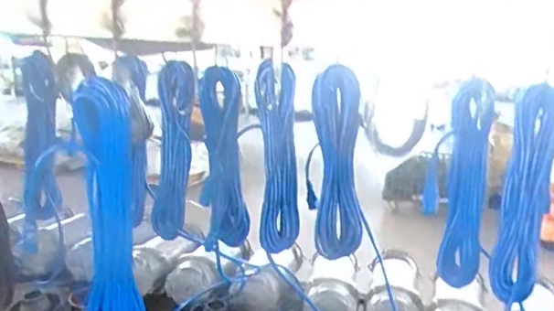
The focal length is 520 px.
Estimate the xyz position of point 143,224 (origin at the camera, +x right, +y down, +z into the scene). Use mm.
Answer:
(-342, 178, 1326)

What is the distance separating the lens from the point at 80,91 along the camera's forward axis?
0.60 metres

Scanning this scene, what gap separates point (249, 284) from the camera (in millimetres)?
1174

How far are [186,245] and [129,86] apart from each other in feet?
1.84

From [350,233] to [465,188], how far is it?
8.50 inches

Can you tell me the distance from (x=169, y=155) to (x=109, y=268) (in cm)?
30.8

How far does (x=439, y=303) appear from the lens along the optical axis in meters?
1.13

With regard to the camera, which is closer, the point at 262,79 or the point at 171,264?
the point at 262,79

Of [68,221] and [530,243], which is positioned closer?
[530,243]

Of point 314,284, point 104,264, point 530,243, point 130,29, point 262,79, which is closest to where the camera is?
point 130,29

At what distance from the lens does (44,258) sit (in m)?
1.29

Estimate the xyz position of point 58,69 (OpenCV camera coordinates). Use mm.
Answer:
(-433, -171, 1019)

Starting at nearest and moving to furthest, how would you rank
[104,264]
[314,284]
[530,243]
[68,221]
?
[104,264] < [530,243] < [314,284] < [68,221]

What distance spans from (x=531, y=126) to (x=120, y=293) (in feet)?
2.17

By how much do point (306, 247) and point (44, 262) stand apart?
0.67 metres

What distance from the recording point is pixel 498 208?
2.751ft

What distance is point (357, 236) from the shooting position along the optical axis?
94.2 centimetres

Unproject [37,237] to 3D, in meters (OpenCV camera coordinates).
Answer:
(-0.651, 0.223, 1.403)

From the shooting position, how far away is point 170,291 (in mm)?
1246

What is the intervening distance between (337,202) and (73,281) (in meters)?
0.74

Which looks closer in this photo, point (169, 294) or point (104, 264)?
point (104, 264)

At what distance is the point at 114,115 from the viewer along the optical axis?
0.70 meters

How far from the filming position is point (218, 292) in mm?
1175
